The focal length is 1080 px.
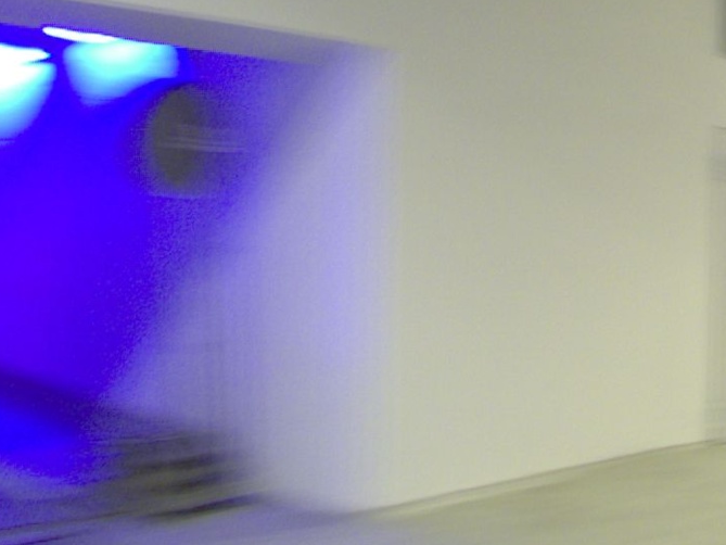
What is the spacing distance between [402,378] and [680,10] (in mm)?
3001

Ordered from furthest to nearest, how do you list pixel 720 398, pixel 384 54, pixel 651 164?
pixel 720 398 > pixel 651 164 > pixel 384 54

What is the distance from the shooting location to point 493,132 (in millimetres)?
5773

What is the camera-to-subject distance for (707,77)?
6.79 metres

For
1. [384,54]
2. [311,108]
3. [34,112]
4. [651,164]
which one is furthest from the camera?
[34,112]

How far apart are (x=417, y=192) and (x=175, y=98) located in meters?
1.36

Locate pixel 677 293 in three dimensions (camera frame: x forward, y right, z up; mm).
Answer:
(6704, 2011, -134)

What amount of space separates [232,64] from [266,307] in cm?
138

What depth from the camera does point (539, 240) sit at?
19.6 ft

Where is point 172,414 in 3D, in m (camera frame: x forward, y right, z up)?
(6.98, -1.16, -0.85)

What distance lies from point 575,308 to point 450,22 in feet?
5.78

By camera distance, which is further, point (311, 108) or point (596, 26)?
point (596, 26)

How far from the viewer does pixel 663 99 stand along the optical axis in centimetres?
656

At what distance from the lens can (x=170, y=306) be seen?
7.01m

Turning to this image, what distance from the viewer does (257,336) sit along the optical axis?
621cm

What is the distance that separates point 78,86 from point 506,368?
13.4 feet

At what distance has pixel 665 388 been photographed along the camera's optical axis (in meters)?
6.66

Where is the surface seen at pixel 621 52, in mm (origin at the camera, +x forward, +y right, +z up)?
(6331, 1559, 1277)

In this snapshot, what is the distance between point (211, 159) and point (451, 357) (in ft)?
5.38

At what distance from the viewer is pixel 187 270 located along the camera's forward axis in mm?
5782

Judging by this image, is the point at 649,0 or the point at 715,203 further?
the point at 715,203

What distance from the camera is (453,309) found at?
223 inches

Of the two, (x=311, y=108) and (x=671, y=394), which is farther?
(x=671, y=394)
